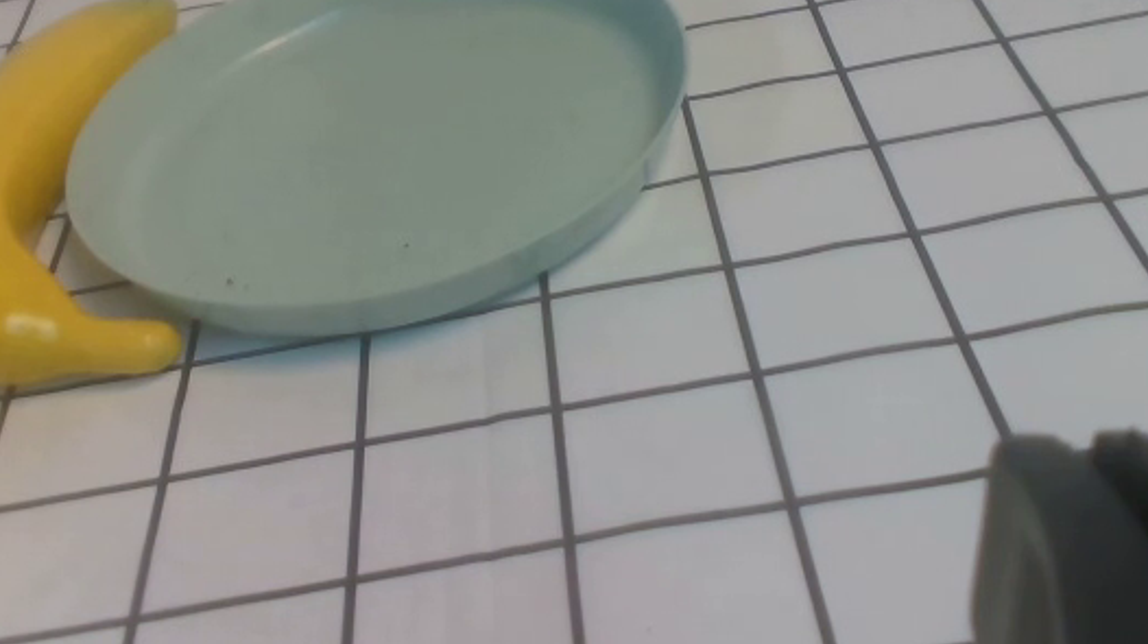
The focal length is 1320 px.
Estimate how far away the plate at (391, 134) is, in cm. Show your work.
Physical span ≈ 18.4 cm
Edges: (71, 206), (681, 75)
Span in the image = √((681 − 71)² + (206 − 75)²) = 624 px
Depth = focal length × physical span ÷ span in the image = 1320 × 18.4 ÷ 624 = 38.9 cm
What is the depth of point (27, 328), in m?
0.342
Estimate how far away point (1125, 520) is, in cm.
9.8
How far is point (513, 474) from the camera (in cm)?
30.8
